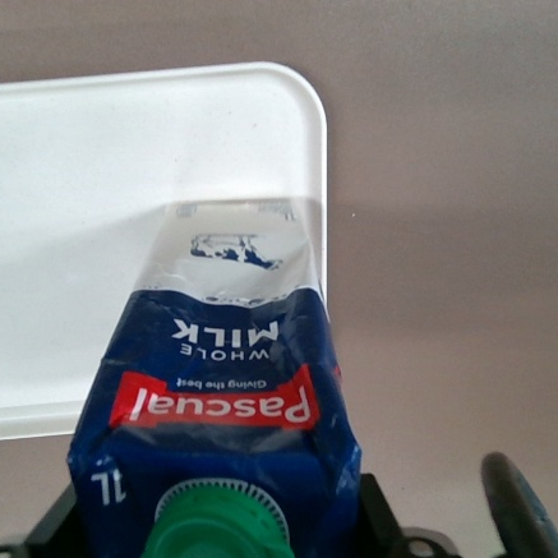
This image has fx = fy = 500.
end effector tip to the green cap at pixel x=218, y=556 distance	5 centimeters
